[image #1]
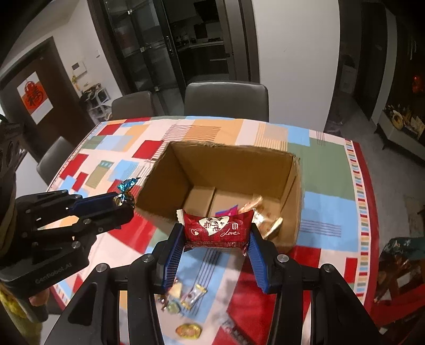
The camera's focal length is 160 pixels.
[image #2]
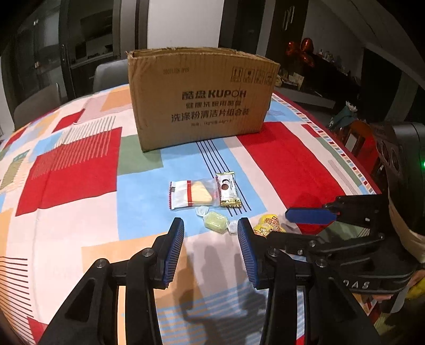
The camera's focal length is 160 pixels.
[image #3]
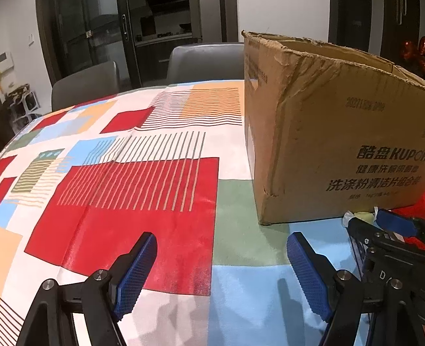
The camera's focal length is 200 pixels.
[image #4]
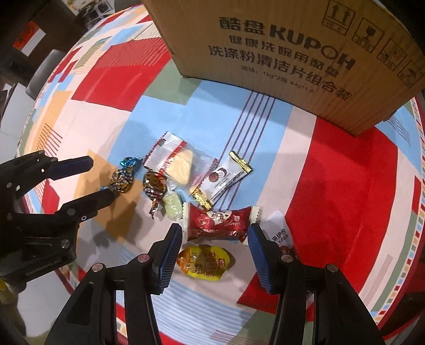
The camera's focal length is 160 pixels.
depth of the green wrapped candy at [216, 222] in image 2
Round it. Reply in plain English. Looks like 17 centimetres.
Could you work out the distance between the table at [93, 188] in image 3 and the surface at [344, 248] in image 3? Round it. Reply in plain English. Around 31 centimetres, point to point.
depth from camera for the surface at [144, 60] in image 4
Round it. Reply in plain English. It's roughly 20 centimetres from the lens.
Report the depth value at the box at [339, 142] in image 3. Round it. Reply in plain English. Close to 11 centimetres.
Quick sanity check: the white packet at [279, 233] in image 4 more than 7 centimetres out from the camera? yep
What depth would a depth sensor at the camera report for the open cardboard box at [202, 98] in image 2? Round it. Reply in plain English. It's about 21 centimetres away.
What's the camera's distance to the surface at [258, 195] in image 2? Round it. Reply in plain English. 22 centimetres from the camera.
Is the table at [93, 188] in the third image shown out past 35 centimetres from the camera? nope
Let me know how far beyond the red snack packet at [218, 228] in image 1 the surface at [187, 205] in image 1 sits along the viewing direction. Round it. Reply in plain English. 27 centimetres.
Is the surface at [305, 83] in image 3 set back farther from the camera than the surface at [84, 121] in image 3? nope
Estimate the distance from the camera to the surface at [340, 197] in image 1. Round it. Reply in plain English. I'd say 33 centimetres.
